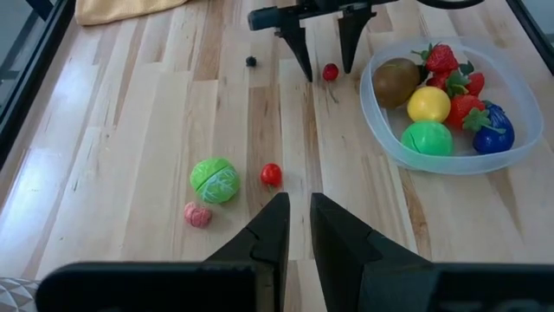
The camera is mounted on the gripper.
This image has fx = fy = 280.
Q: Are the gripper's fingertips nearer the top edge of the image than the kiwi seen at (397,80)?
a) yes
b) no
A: b)
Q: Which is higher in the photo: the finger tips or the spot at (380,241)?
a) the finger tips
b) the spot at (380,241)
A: a)
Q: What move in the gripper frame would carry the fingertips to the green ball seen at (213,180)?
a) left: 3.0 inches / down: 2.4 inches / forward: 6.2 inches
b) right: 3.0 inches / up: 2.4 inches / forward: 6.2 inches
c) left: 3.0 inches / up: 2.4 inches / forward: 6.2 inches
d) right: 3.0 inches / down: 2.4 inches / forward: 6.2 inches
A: a)
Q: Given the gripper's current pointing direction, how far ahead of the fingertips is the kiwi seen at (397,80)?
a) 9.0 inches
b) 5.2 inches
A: a)
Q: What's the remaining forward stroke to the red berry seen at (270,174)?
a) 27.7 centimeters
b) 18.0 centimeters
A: b)
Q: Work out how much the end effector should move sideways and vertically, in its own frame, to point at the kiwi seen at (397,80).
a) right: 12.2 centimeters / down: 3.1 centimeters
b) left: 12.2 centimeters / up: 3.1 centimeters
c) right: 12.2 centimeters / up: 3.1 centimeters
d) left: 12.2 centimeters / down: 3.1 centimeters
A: c)
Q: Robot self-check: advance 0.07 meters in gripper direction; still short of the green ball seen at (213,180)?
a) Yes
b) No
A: a)
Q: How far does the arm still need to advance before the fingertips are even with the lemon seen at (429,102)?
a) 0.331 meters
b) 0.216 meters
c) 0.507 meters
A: b)
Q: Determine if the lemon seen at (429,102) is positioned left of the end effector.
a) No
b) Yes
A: a)
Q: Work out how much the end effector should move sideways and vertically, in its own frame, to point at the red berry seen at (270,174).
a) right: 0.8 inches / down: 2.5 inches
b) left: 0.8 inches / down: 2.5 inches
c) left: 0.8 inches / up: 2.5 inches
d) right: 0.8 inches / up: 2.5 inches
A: b)
